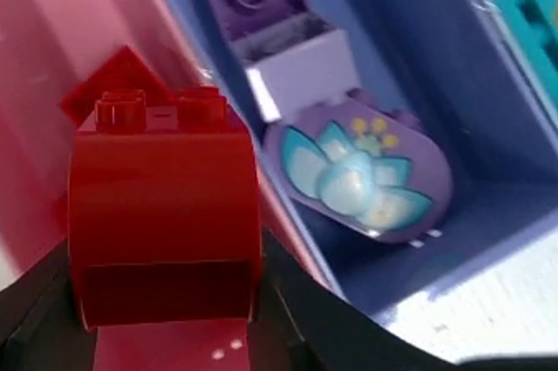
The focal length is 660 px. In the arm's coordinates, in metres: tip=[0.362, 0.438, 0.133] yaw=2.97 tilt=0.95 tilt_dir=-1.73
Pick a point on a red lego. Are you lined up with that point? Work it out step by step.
Red lego: at (166, 249)
Where the gripper would land if lowered straight down: (174, 240)
Gap right in the image ≈ 0.001 m
Gap up in the image ≈ 0.000 m
Image right, in the arm's axes = (cos(yaw), sin(yaw)) = (cos(2.97), sin(2.97)) = (-0.985, 0.171)
Image up, in the arm's axes = (-sin(yaw), cos(yaw)) = (-0.171, -0.985)
Move = gap right × image right + gap up × image up = 0.001 × (-0.985, 0.171) + 0.000 × (-0.171, -0.985) = (-0.001, 0.000) m
New position = tip + move = (0.362, 0.438) + (-0.001, 0.000) = (0.361, 0.438) m
Length of the move = √((-0.001)² + 0.000²) = 0.001 m
Lined up (within 0.02 m)? 0.001 < 0.02, so yes
